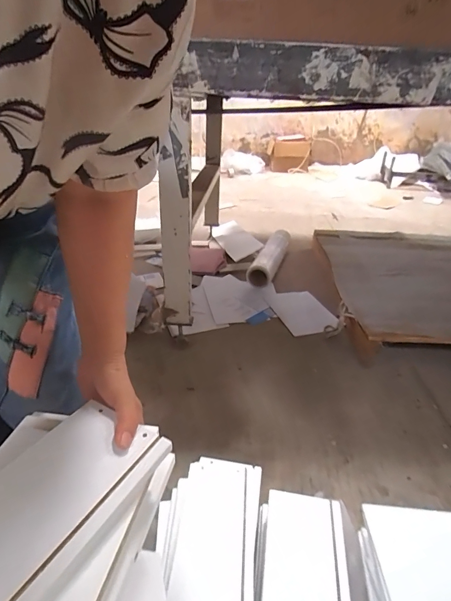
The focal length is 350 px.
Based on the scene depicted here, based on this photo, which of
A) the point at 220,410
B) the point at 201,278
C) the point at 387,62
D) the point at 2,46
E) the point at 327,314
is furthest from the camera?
the point at 201,278

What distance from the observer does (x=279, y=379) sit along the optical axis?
1012 millimetres

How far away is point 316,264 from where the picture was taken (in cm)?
184.5

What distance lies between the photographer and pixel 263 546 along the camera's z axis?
0.522m

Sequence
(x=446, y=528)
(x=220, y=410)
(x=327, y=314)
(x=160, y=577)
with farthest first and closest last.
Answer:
1. (x=327, y=314)
2. (x=220, y=410)
3. (x=446, y=528)
4. (x=160, y=577)

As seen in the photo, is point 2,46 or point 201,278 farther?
point 201,278

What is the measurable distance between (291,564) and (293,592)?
1.33 inches

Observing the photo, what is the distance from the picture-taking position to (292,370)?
3.466 feet

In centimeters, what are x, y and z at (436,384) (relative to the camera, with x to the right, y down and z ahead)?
(62.8, 25.1, 103.2)

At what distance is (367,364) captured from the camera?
1097 mm

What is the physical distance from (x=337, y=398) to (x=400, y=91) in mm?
756

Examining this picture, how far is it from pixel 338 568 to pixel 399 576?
0.542 feet

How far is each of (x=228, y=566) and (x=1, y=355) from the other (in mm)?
422

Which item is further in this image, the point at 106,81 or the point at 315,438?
the point at 315,438

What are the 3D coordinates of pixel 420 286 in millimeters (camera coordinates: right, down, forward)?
(786, -58, 1392)

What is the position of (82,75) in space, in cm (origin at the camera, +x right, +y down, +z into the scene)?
(-7.7, -12.1, 18.6)

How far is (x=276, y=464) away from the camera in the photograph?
0.792m

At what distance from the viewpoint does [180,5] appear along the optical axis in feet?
0.564

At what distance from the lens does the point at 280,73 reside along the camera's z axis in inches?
29.54

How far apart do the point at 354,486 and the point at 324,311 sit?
2.248ft

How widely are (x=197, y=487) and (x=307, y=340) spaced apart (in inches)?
28.02

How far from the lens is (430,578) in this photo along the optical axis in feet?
1.813

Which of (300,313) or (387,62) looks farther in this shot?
(300,313)
